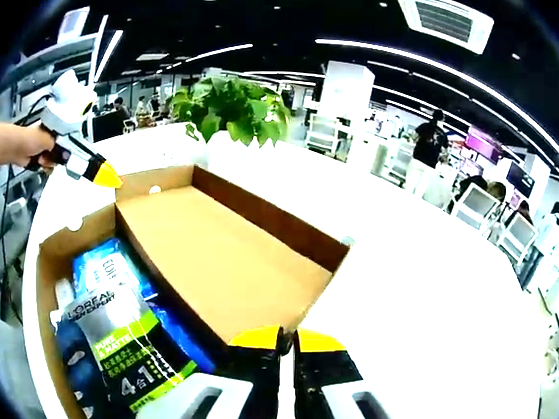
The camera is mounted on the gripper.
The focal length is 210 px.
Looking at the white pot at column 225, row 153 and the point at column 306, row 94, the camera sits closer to the white pot at column 225, row 153.
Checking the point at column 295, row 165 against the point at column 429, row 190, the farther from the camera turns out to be the point at column 429, row 190.
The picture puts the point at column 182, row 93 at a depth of 0.50 meters.
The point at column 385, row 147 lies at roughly 2.79 meters from the camera.
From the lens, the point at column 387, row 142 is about 2.85 meters away.
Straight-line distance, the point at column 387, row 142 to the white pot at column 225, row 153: 3.04 meters.
